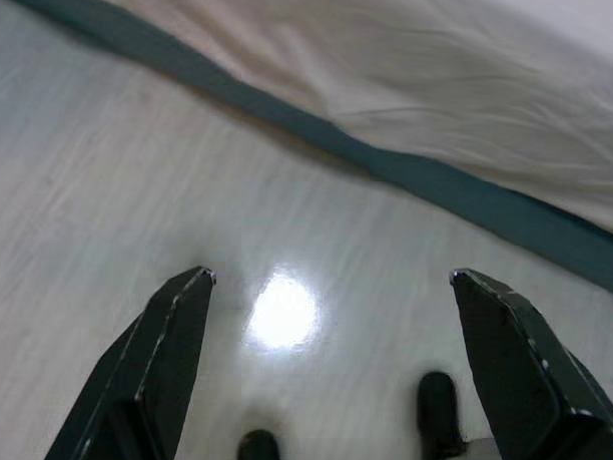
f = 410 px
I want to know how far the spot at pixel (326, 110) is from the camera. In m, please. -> 0.444 metres.
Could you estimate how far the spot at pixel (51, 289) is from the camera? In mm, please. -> 601 millimetres.
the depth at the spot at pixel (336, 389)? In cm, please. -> 63.3 centimetres.
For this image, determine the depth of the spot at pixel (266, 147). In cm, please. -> 70.8 centimetres.
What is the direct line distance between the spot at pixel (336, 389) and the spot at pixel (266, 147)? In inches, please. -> 16.2 inches.
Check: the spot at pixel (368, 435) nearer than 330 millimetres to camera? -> Nope.
